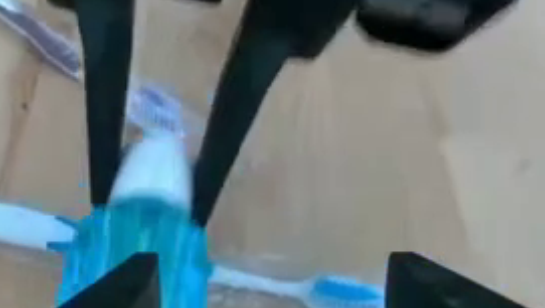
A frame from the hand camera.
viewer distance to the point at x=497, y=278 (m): 0.261
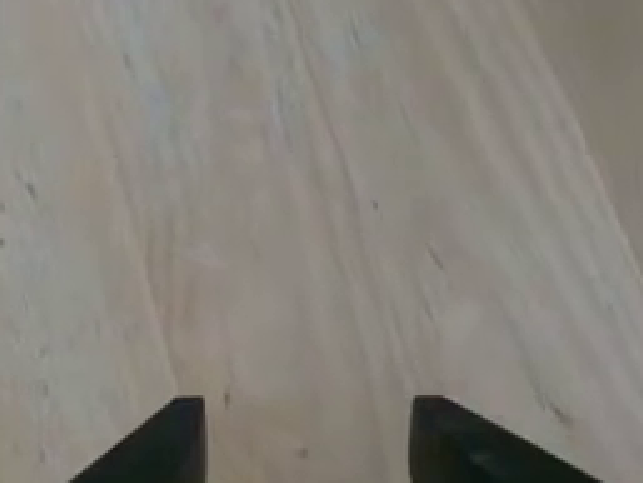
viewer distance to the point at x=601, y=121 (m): 0.167
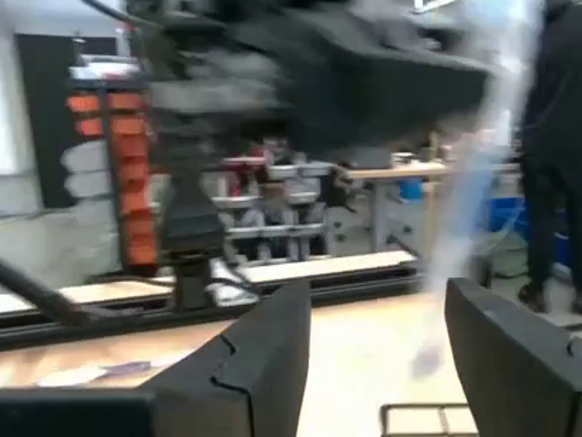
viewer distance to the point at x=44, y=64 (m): 3.689
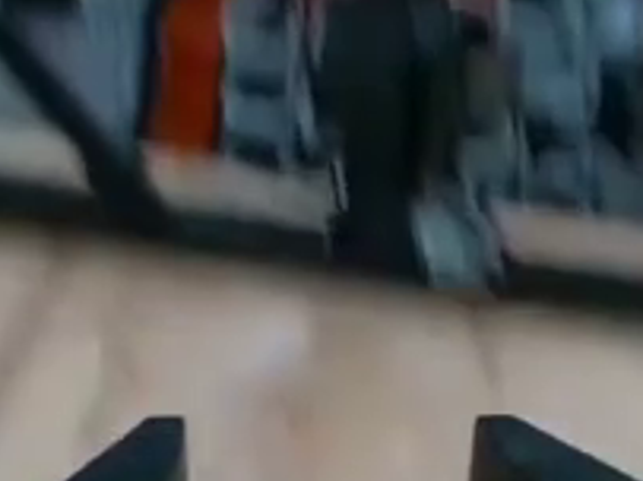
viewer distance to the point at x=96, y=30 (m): 2.783
